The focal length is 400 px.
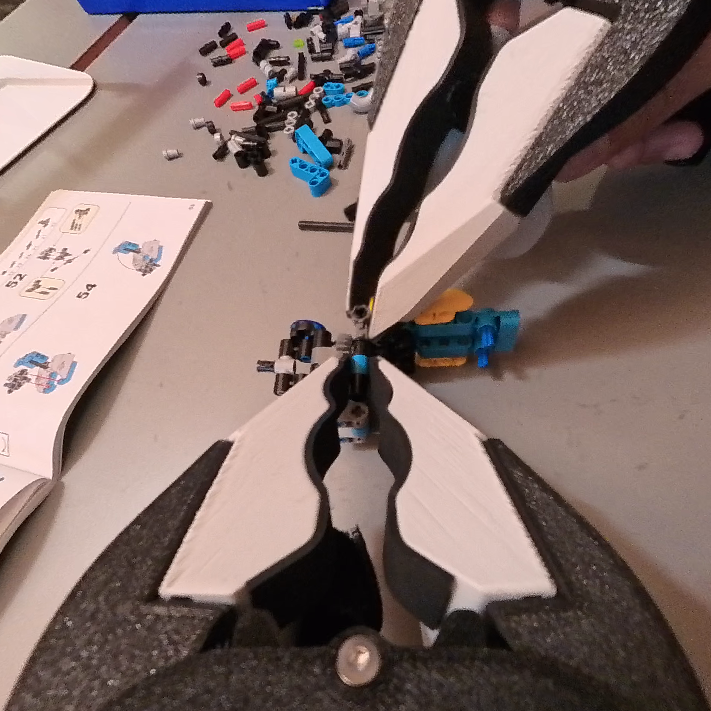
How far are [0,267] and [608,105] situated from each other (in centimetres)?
32.7

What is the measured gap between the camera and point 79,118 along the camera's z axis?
0.353 meters

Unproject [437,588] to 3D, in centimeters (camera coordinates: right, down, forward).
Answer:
(1.4, 4.0, 6.4)

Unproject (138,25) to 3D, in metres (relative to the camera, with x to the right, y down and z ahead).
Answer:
(-0.201, -0.301, 0.421)

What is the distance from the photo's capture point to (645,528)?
13.6 cm

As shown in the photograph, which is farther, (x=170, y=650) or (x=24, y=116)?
(x=24, y=116)

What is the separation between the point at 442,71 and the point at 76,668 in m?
0.161

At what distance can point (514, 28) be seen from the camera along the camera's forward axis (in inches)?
5.55

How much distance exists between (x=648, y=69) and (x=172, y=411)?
8.02 inches

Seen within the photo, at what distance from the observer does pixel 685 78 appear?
0.120m

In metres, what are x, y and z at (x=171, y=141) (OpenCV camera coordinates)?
(-0.131, -0.149, 0.315)

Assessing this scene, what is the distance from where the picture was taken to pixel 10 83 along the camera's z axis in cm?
39.4

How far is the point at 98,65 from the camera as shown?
1.294 feet

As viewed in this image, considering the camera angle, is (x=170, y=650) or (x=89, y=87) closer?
(x=170, y=650)

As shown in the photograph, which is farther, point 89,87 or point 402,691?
point 89,87

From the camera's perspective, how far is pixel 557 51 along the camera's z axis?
0.105 m

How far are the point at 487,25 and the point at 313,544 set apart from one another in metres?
0.155

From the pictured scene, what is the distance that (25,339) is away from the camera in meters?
0.220

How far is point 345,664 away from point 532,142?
0.119 m

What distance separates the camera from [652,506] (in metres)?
0.140

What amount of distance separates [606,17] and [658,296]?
5.09 inches
